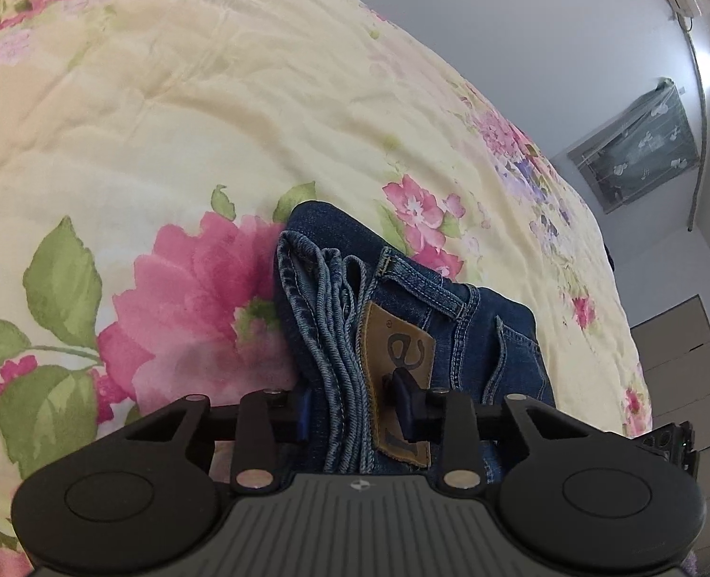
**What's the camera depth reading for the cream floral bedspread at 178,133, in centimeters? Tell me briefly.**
Its depth is about 17 cm.

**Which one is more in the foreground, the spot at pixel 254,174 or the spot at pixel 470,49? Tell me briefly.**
The spot at pixel 254,174 is closer.

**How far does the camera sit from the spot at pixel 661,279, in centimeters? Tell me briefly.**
It's about 232 cm away.

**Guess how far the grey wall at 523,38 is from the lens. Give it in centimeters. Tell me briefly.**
That's 134 cm.

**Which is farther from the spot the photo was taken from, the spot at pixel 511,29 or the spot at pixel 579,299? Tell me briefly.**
The spot at pixel 511,29, I'd say.

